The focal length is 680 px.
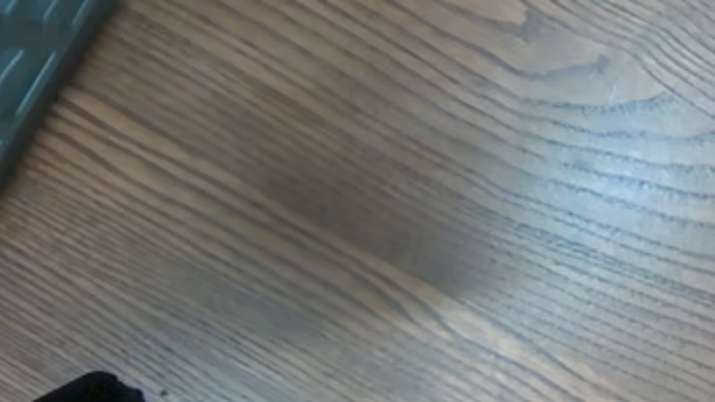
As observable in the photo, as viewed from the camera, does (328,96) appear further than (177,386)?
No

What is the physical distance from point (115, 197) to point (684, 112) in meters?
0.244

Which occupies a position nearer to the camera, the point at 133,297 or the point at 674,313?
the point at 674,313

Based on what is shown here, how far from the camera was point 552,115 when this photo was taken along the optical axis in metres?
0.276

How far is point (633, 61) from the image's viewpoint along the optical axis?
10.62 inches

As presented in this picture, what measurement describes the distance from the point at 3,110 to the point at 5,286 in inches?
3.96

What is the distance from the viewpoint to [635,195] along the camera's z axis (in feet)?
0.904

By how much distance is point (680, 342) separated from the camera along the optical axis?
28.0 cm

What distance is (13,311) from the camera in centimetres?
31.1

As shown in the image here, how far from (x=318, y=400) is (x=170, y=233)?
9.5cm

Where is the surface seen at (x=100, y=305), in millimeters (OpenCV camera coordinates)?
(-107, 44, 306)

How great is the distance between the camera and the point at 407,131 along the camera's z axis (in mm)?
284

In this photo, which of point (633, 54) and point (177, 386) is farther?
point (177, 386)

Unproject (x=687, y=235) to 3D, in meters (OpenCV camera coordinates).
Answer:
(0.142, 0.015, 0.275)

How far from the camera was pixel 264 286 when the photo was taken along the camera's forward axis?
0.976 feet

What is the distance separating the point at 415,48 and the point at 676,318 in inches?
6.40

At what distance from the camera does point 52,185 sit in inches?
11.92

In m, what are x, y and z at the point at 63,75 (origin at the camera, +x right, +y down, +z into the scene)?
(-0.114, -0.050, 0.282)

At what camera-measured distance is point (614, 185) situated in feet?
0.905

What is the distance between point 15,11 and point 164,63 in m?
0.085

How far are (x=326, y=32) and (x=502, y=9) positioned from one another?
74 millimetres
